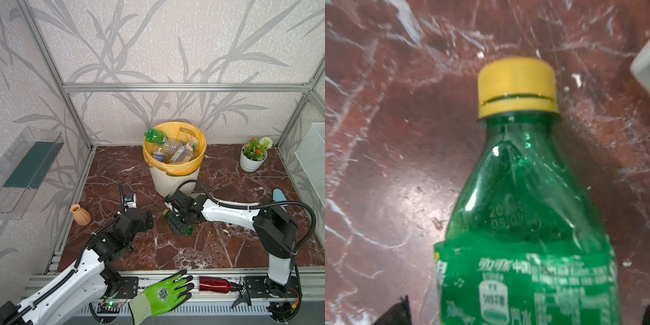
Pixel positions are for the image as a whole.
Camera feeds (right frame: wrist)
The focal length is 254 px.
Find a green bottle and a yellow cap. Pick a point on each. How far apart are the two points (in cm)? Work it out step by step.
Green bottle: pixel (530, 256), depth ≈ 7.9 cm
Yellow cap: pixel (517, 87), depth ≈ 8.7 cm
Offset in the image plane ≈ 5.2 cm
Depth offset = 8.7 - 7.9 = 0.8 cm
Total distance = √(offset in the image plane² + depth offset²) = √(5.2² + 0.8²) = 5.3 cm
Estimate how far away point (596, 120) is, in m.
0.112
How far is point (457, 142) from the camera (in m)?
0.117
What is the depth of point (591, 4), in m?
0.108
